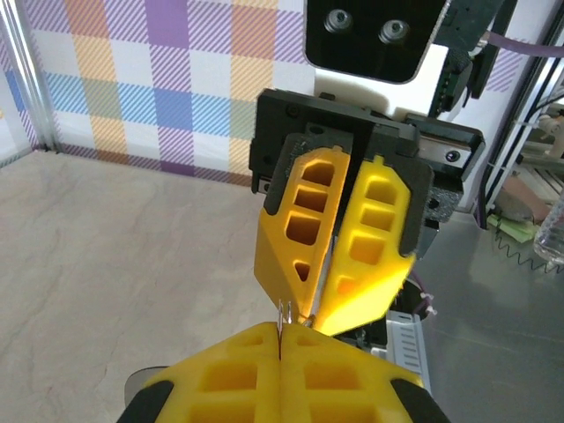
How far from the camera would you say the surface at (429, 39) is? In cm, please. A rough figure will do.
11cm

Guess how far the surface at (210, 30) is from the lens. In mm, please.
675mm

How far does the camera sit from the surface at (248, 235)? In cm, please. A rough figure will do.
62cm

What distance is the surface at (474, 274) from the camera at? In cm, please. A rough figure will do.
58cm

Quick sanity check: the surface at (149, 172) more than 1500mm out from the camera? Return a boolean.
False

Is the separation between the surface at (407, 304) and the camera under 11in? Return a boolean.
False

